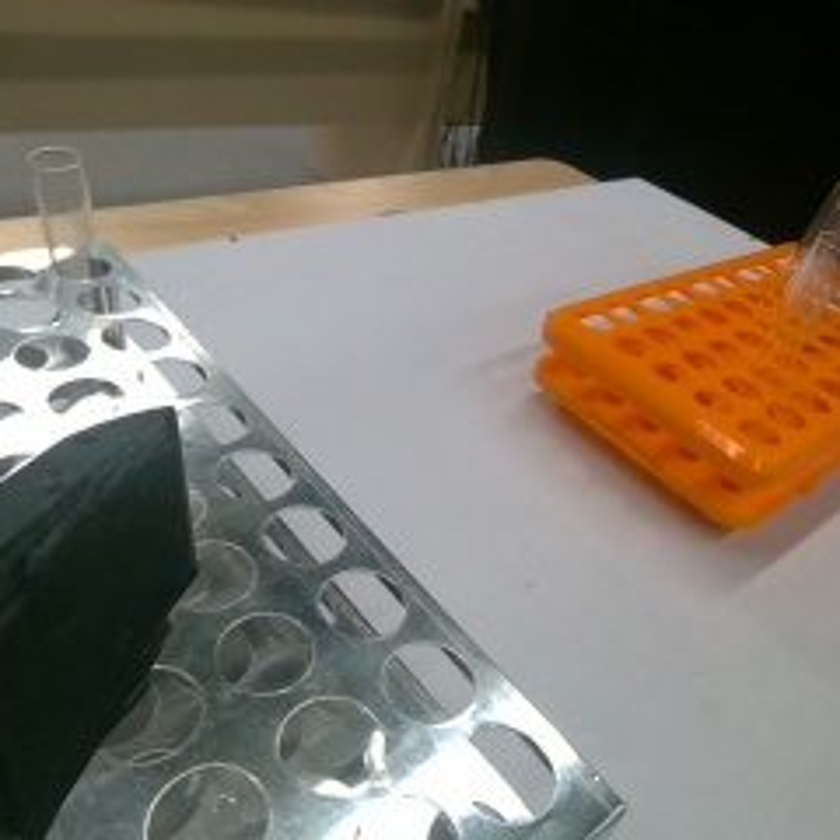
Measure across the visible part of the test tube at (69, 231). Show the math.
Real size ~ 4.0 cm
Edges: (54, 149), (78, 279)
Apparent size = sqrt((78 - 54)**2 + (279 - 149)**2) = 132 px
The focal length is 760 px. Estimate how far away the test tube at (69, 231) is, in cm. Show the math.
Depth = focal length * real size / apparent size = 760 * 4.0 / 132 = 23.0 cm
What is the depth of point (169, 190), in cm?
202.7
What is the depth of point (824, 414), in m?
0.319
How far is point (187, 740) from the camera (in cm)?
13.2
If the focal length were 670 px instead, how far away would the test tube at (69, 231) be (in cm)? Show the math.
Depth = focal length * real size / apparent size = 670 * 4.0 / 132 = 20.3 cm
